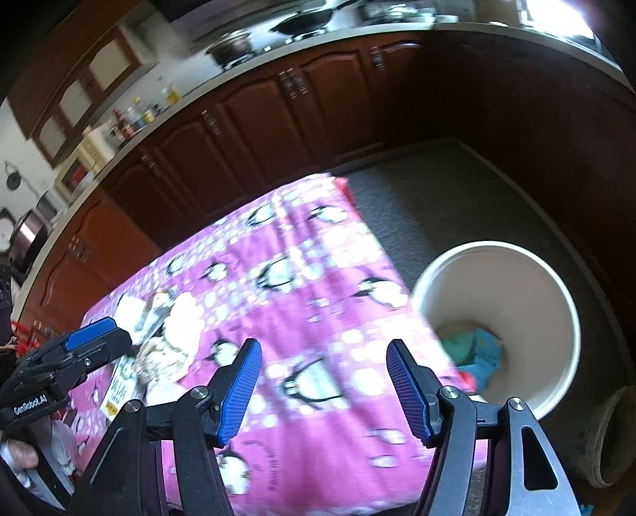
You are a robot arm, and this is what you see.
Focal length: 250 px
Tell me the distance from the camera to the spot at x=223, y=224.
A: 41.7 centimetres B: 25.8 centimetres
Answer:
A
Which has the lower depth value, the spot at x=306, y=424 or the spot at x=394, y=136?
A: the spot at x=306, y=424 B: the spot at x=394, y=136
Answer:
A
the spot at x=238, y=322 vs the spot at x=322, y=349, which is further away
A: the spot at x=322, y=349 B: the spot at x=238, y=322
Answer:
B
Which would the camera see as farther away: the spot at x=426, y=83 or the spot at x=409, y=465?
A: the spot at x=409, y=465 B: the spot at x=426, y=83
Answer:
B
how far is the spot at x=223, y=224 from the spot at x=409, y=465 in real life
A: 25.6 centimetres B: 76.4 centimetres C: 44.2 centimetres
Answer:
C
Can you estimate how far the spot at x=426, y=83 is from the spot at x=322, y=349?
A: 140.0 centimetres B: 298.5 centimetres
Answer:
A
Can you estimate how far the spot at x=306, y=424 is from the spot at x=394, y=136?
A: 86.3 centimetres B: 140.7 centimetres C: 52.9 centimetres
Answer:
B
